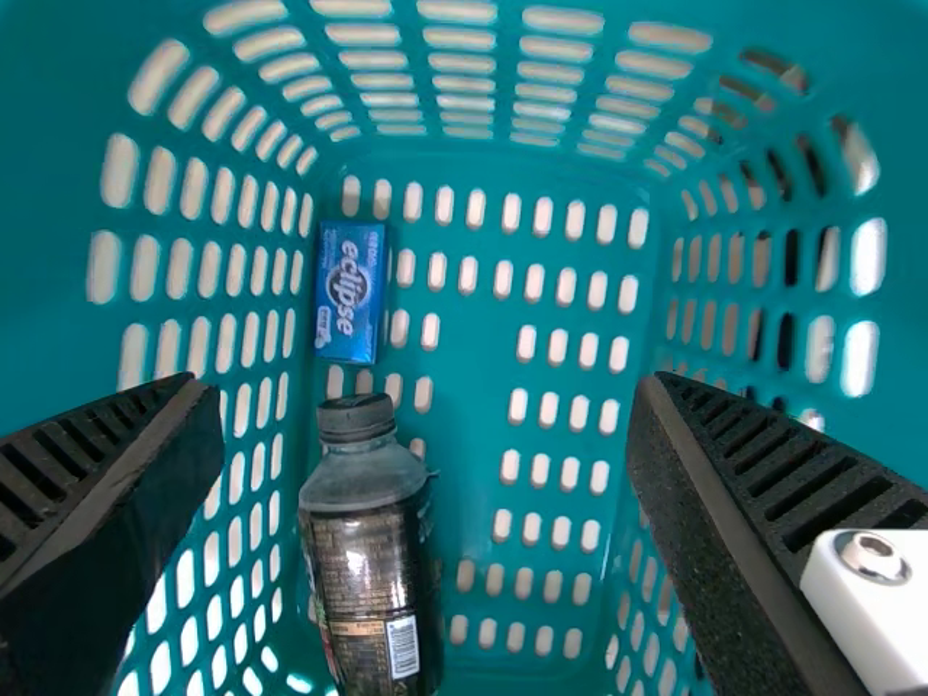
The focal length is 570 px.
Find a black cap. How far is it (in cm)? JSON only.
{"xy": [350, 419], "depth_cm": 28.1}
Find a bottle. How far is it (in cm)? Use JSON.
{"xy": [366, 499], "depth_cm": 27.5}
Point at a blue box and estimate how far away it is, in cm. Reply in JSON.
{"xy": [353, 247], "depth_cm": 30.2}
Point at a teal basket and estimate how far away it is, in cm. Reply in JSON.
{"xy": [619, 192], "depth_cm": 31.4}
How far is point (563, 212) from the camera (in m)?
0.318
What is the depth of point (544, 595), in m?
0.346
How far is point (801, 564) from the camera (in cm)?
6.7
